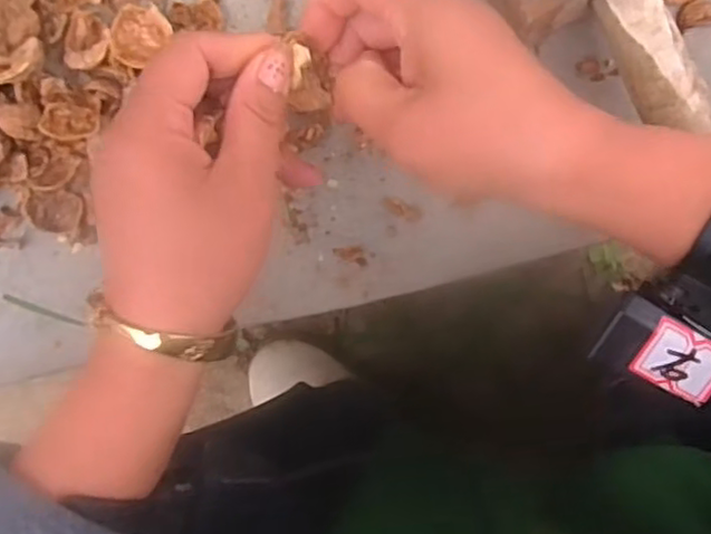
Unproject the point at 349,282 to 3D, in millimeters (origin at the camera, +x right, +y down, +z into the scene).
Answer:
(-3, 7, 389)

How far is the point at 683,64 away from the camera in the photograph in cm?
31.8

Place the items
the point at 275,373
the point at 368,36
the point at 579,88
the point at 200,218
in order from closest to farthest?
the point at 200,218 → the point at 368,36 → the point at 579,88 → the point at 275,373

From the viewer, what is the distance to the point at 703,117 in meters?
0.314

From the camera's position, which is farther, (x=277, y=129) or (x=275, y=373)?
(x=275, y=373)

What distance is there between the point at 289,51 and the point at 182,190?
0.243 ft

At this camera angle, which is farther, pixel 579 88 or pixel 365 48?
pixel 579 88

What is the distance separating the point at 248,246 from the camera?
10.61 inches

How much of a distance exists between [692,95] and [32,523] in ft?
1.001

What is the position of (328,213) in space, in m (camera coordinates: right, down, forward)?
(-0.014, -0.028, 0.388)

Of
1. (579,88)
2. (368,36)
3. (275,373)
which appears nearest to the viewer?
(368,36)

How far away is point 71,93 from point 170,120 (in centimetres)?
15.4

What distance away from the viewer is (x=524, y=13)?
32.7 centimetres

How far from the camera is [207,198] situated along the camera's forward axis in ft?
0.838

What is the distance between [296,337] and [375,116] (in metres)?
0.398

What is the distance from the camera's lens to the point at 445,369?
0.650 metres

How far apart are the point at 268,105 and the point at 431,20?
6.9cm

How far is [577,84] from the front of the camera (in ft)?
1.225

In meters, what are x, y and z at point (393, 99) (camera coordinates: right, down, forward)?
(0.014, -0.062, 0.267)

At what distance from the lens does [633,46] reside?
0.327m

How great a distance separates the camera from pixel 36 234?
398 mm

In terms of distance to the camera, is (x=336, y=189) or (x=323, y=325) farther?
(x=323, y=325)

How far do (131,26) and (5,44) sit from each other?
62 millimetres
